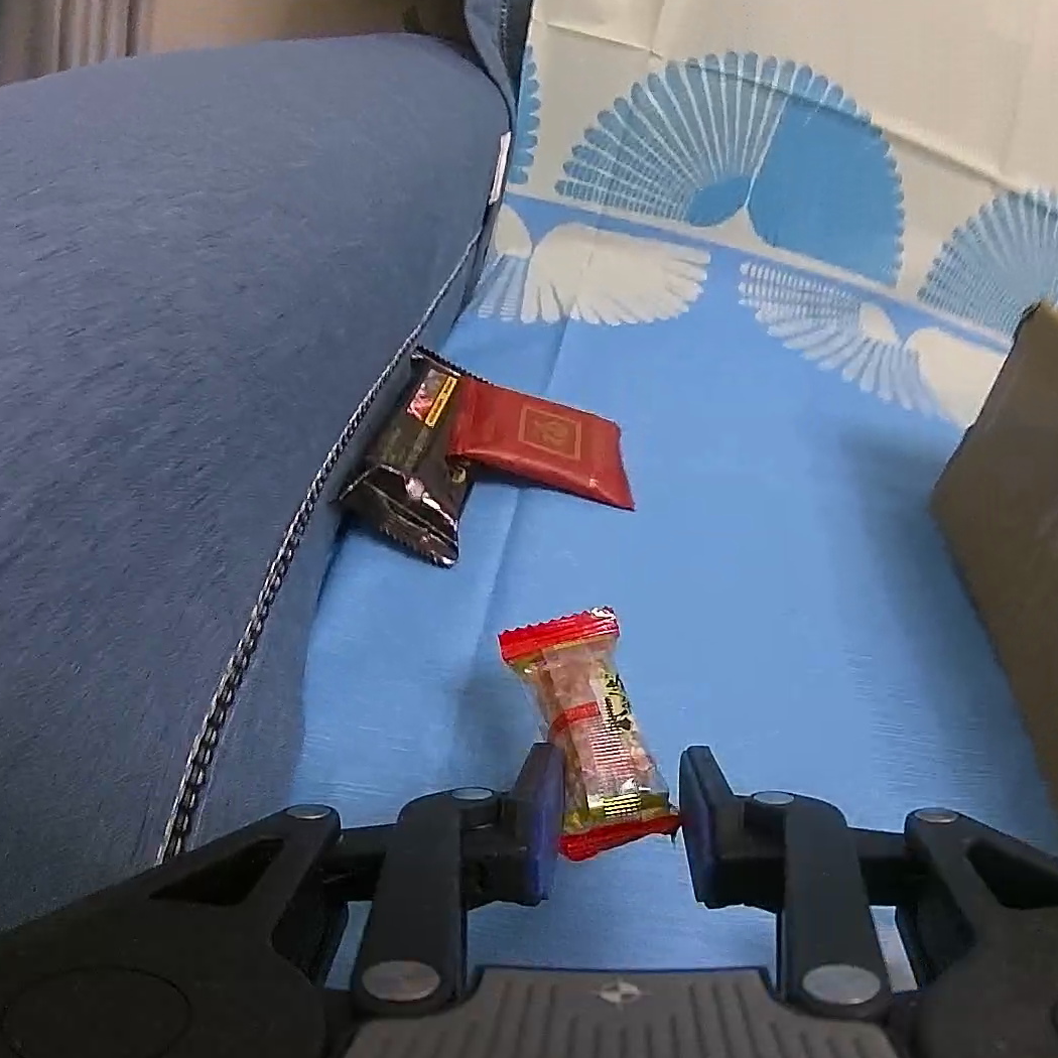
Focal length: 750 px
[request] Sanity check: how long is the dark red packet really?
[reply] Physically, the dark red packet is about 77 mm in length.
[request] At what distance from the camera does the dark red packet appear?
[reply] In camera coordinates, the dark red packet has a depth of 317 mm.
